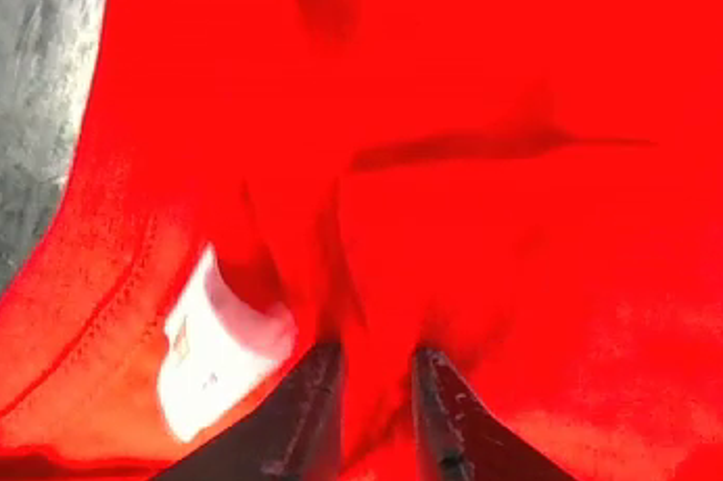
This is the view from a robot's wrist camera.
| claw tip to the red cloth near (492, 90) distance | 58 millimeters |
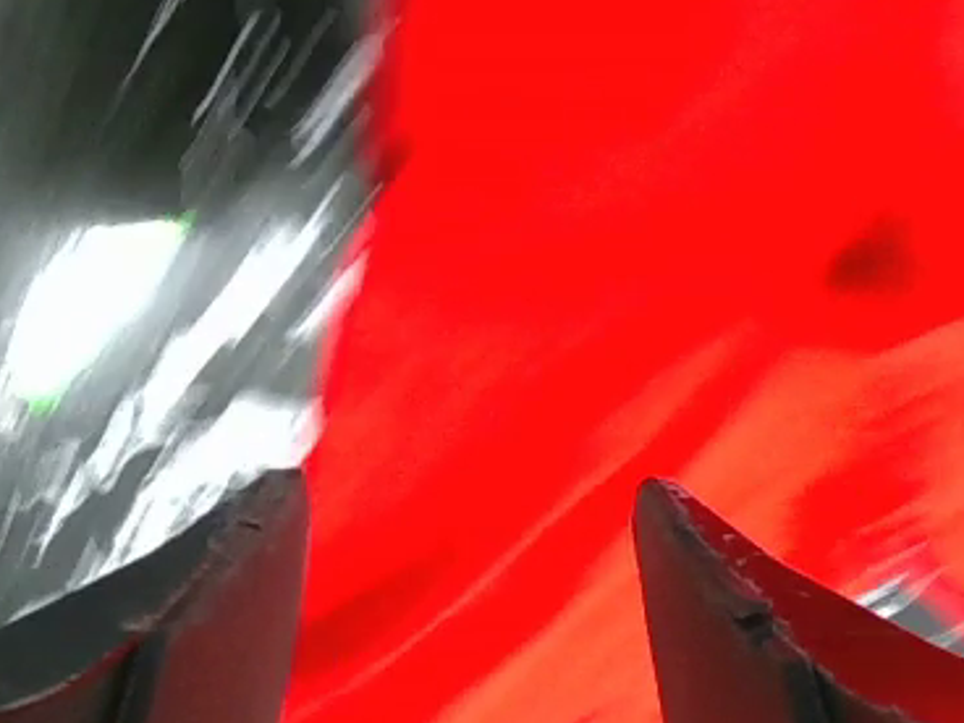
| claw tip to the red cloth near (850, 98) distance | 134 millimeters |
